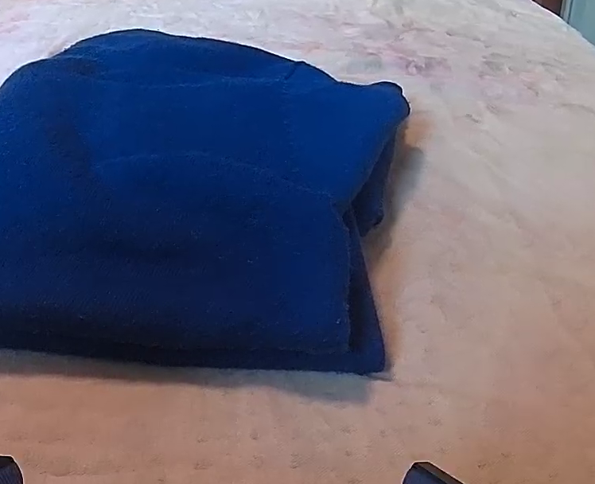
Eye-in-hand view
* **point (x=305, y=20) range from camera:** 0.56 m
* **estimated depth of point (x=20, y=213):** 0.23 m
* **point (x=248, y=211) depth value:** 0.23 m
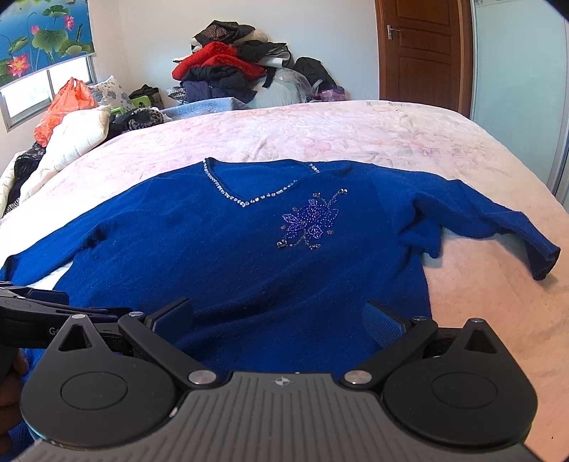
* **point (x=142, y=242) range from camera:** 0.30 m
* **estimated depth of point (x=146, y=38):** 2.00 m
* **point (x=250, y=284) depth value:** 0.23 m
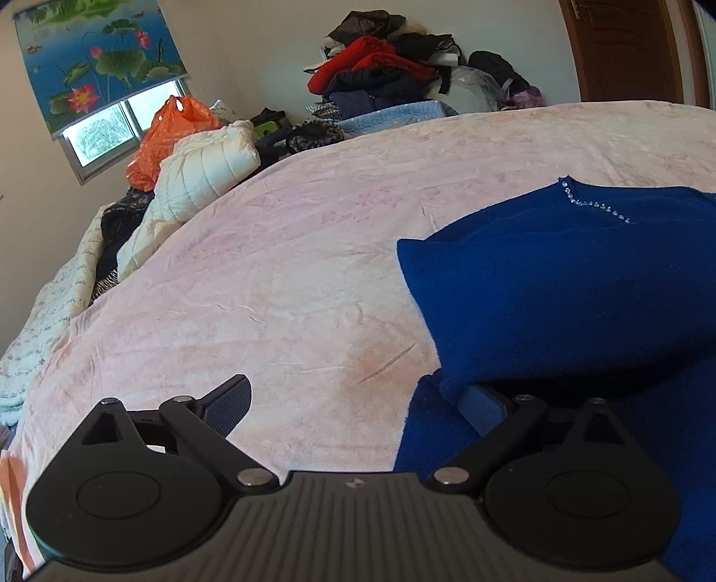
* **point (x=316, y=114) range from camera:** 1.67 m
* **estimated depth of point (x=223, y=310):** 0.31 m
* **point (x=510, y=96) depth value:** 1.59 m
